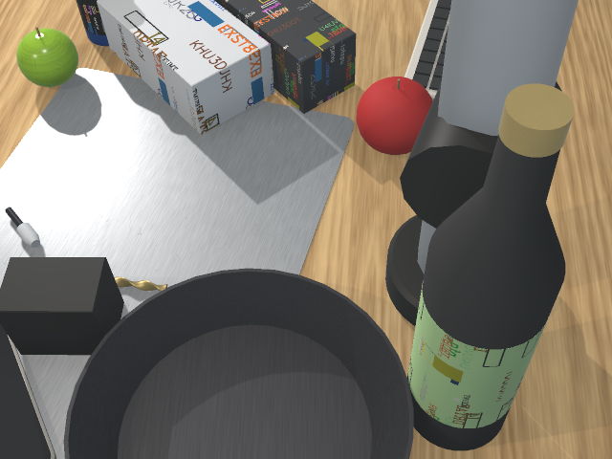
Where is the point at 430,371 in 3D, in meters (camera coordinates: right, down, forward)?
(0.079, 0.090, 0.484)

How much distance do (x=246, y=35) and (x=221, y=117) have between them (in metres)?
0.083

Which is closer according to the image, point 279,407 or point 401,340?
point 279,407

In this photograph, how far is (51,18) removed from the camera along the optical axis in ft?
2.891

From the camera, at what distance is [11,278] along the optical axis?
22.60 inches

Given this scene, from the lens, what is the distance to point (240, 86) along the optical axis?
2.454 ft

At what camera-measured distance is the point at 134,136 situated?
75.7 centimetres

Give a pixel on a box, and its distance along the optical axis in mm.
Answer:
[191, 55], 730 mm

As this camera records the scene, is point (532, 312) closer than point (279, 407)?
Yes

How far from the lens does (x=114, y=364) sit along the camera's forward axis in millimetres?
567

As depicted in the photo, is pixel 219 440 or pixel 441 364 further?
pixel 219 440

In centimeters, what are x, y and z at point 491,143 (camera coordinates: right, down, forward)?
(11.0, -5.1, 45.2)

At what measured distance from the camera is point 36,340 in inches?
23.20

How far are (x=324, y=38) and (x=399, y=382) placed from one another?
1.168ft

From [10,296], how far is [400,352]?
300 mm

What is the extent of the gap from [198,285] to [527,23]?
32.1 centimetres

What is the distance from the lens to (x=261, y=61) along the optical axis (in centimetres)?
74.6

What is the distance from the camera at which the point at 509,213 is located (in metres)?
0.372
